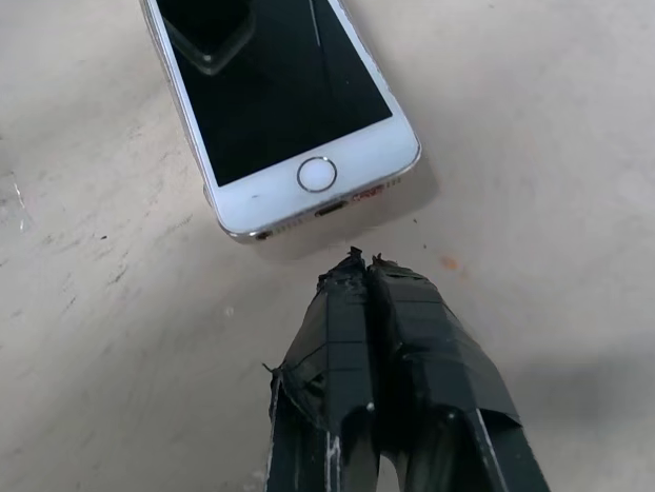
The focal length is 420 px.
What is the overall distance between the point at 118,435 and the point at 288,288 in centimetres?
5.7

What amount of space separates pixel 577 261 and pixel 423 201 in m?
0.043

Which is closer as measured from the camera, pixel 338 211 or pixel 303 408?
pixel 303 408

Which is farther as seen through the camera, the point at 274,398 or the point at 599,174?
the point at 599,174

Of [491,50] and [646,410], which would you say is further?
[491,50]

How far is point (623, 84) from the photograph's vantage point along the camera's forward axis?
0.123 metres

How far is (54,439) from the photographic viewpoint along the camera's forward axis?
10.6cm

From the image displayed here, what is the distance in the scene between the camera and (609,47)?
127 millimetres

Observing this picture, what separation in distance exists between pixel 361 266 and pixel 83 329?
82 mm

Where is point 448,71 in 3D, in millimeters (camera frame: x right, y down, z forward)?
(37, -54, 128)

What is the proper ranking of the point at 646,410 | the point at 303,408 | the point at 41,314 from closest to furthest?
1. the point at 303,408
2. the point at 646,410
3. the point at 41,314

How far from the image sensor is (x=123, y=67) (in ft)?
0.469

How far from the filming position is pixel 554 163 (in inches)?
4.62

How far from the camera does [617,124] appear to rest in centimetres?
11.9

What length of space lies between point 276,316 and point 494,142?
0.080 meters

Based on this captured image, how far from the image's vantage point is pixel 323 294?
81 millimetres

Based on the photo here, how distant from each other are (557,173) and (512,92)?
0.095 feet

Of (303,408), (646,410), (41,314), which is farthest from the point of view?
(41,314)

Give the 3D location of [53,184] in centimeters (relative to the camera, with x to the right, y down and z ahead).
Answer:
(-8.9, -2.0, 13.3)

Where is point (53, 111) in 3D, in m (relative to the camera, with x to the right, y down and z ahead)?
(-0.095, -0.047, 0.141)

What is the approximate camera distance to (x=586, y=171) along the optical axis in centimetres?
11.6

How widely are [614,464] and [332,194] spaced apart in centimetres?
9.0

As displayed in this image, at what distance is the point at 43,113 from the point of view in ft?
0.463
